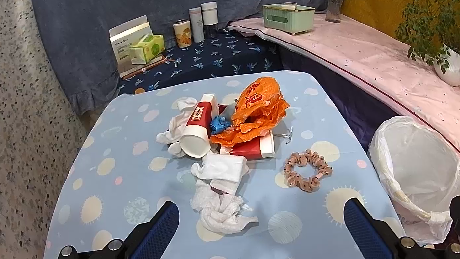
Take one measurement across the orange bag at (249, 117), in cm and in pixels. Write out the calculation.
Actual span ≈ 13.0 cm
Endpoints: (224, 145), (279, 87)
Apparent span = √((279 − 224)² + (145 − 87)²) = 80 px
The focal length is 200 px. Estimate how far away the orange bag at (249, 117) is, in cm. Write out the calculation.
Depth = focal length × actual span ÷ apparent span = 200 × 13.0 ÷ 80 = 32.5 cm
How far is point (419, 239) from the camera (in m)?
0.251
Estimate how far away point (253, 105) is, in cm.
33.2
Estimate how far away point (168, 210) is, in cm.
9.3
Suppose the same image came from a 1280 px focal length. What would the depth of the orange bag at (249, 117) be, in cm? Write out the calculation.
Depth = focal length × actual span ÷ apparent span = 1280 × 13.0 ÷ 80 = 208.0 cm
